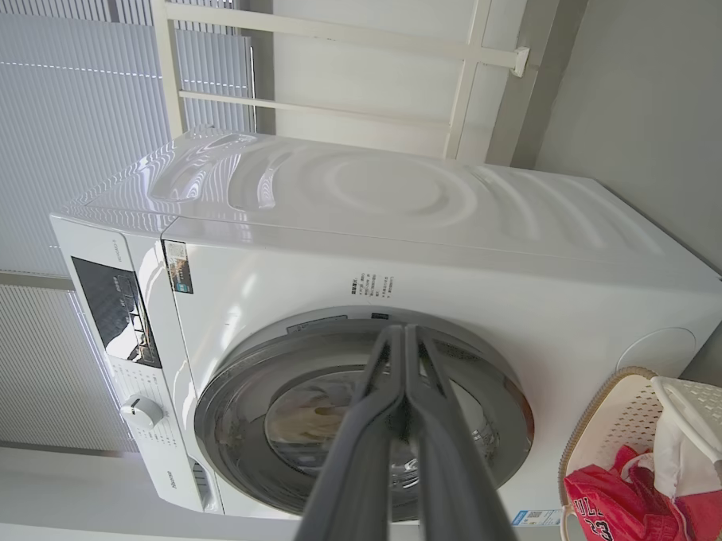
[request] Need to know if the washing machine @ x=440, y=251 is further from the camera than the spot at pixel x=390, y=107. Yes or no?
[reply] no
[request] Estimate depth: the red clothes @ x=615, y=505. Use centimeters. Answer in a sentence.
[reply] From where the picture was taken, the red clothes @ x=615, y=505 is about 44.2 centimeters away.
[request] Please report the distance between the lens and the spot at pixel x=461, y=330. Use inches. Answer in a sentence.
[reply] In camera coordinates, the spot at pixel x=461, y=330 has a depth of 19.2 inches.
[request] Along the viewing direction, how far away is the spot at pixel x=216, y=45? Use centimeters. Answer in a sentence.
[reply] From where the picture was taken, the spot at pixel x=216, y=45 is about 119.6 centimeters away.
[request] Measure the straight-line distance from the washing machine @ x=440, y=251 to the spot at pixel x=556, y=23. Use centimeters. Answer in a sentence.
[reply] In the real scene, the washing machine @ x=440, y=251 and the spot at pixel x=556, y=23 are separated by 85.3 centimeters, point to point.
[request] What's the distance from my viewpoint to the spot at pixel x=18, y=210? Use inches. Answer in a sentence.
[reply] The camera is separated from the spot at pixel x=18, y=210 by 60.0 inches.
